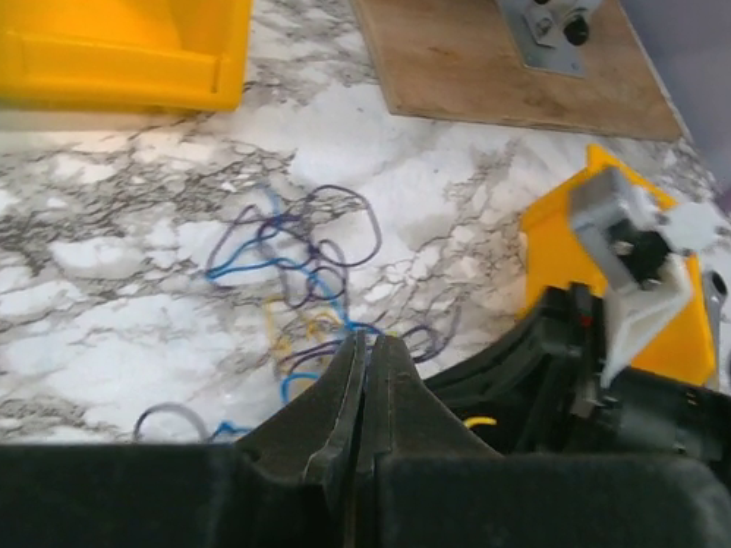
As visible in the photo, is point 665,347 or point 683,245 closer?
point 683,245

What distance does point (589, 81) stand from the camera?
1.955 ft

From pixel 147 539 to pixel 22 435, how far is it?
0.825 ft

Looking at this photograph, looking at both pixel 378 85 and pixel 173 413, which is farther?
pixel 378 85

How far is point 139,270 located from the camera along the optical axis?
0.29 metres

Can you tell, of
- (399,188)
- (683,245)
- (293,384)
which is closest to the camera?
(683,245)

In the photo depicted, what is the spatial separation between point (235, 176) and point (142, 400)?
13.9 cm

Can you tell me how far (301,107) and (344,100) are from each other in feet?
0.13

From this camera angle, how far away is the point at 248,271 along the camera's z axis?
12.65 inches

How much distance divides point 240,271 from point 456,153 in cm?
21.7

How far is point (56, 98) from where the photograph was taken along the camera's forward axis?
0.28 meters

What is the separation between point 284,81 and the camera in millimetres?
391

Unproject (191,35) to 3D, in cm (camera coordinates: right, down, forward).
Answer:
(-10.2, -13.9, 34.1)

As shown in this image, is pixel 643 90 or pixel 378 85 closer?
pixel 378 85

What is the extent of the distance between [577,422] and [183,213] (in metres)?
0.23

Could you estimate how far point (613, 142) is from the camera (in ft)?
1.95

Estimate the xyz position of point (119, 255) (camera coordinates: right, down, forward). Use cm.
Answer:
(-12.1, -0.9, 28.9)

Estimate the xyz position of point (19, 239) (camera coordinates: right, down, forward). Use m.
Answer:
(-0.157, -0.016, 0.270)

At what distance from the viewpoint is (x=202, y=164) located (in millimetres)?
334

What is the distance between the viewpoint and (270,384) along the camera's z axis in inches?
11.89

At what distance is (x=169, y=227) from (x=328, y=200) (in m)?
0.10

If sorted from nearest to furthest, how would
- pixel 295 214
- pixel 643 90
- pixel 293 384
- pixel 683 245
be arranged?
pixel 683 245 < pixel 293 384 < pixel 295 214 < pixel 643 90

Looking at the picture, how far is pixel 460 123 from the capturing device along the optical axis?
473 millimetres
